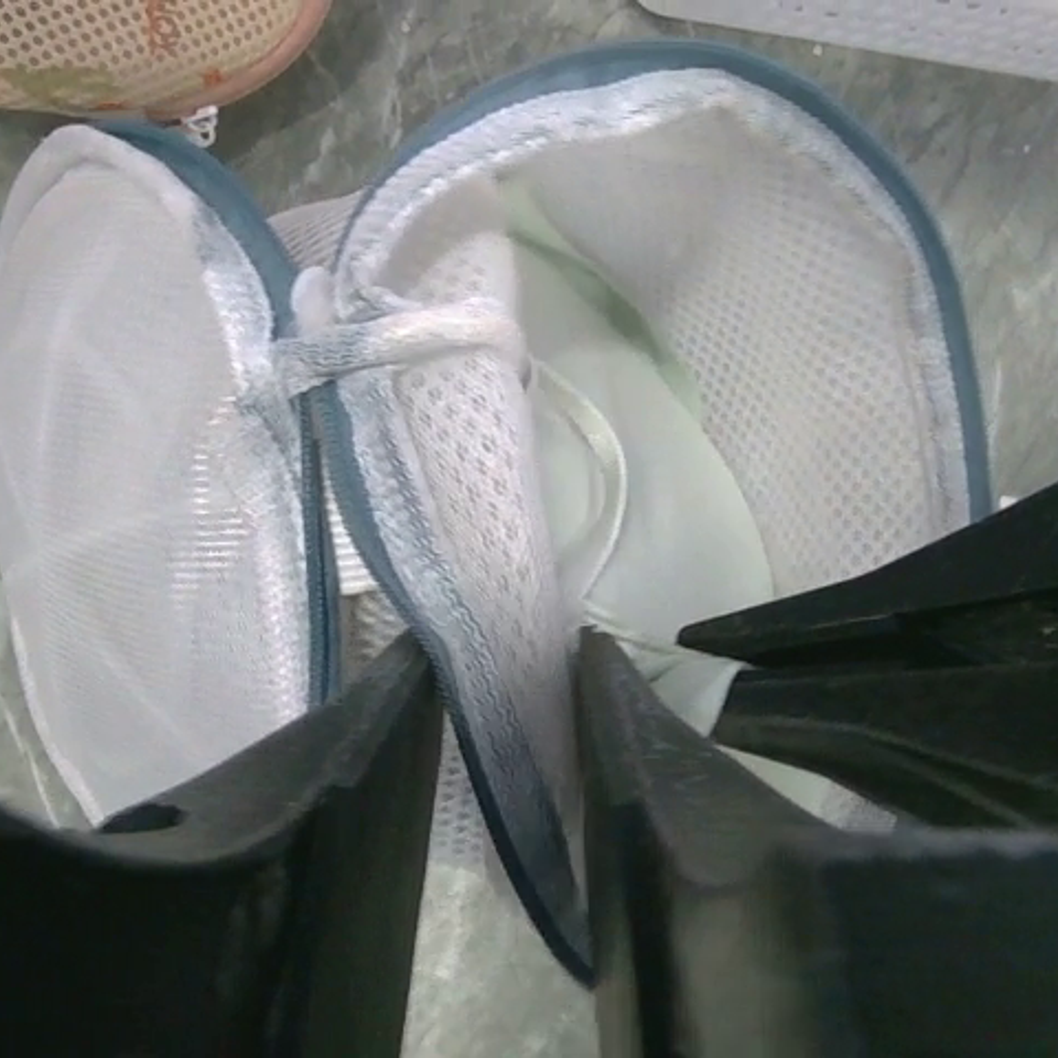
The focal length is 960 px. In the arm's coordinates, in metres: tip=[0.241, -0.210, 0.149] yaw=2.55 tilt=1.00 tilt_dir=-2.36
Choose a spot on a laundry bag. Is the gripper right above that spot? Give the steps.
Laundry bag: at (523, 397)
Going straight down, the gripper lands at: (511, 646)
Error right in the picture ≈ -0.002 m
Error up in the picture ≈ 0.036 m
Picture right, in the arm's axes = (cos(yaw), sin(yaw)) = (cos(2.55), sin(2.55)) = (-0.830, 0.558)
Picture up, in the arm's axes = (-sin(yaw), cos(yaw)) = (-0.558, -0.830)
Move = error right * picture right + error up * picture up = -0.002 * (-0.830, 0.558) + 0.036 * (-0.558, -0.830) = (-0.018, -0.031) m
Target = tip + move = (0.241, -0.210) + (-0.018, -0.031) = (0.223, -0.241) m
Length of the move = sqrt((-0.018)^2 + (-0.031)^2) = 0.036 m
Lined up (within 0.02 m)? 0.036 >= 0.02, so no
